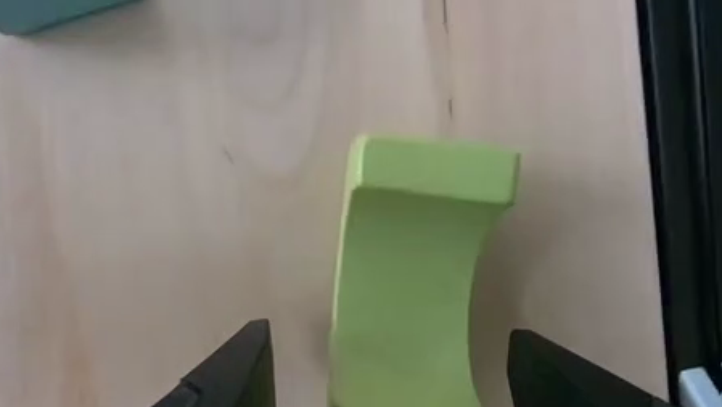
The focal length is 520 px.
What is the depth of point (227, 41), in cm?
10.6
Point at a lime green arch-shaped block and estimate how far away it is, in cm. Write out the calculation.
Location: (410, 325)
Opposite edges: (334, 293), (470, 308)
Apparent size = sqrt((470 - 334)^2 + (308 - 293)^2) = 137 px
Real size: about 2.7 cm
Distance = focal length * real size / apparent size = 520 * 2.7 / 137 = 10.2 cm
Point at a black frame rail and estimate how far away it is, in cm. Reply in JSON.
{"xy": [684, 180], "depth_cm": 12.3}
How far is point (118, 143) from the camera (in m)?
0.11
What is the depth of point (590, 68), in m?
0.12
